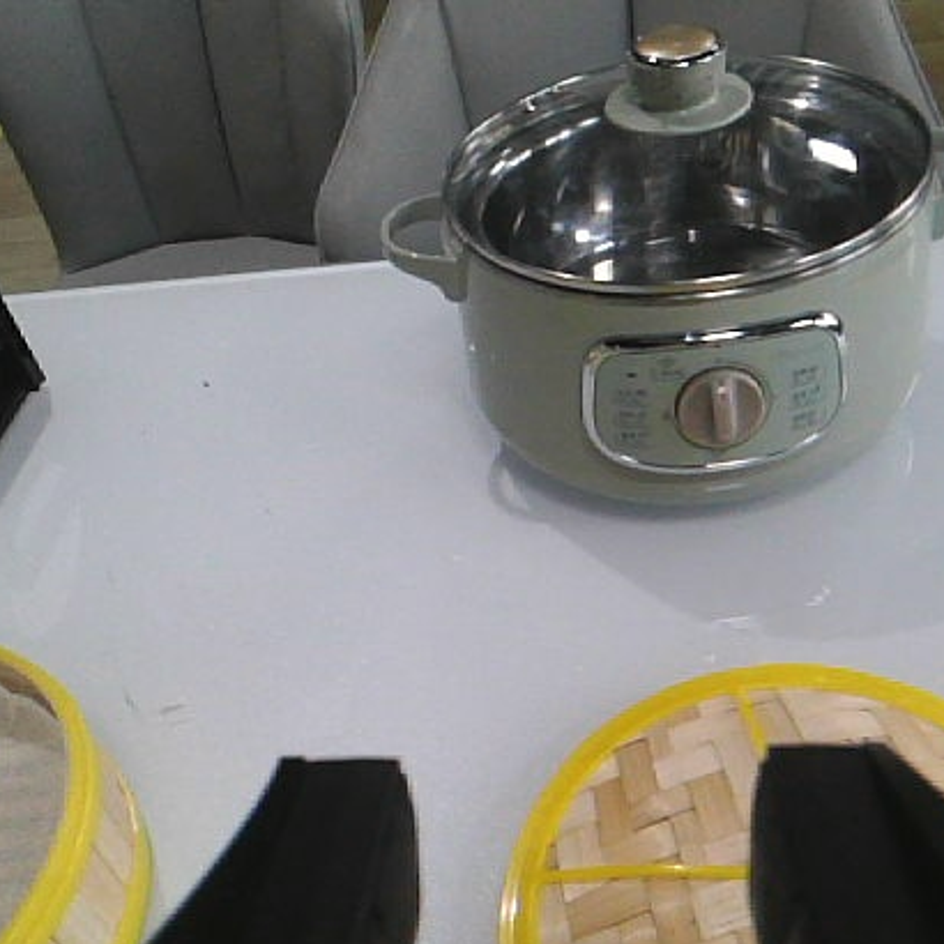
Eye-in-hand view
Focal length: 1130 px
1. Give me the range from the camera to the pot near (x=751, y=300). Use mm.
484
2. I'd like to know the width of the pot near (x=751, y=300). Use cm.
25.3
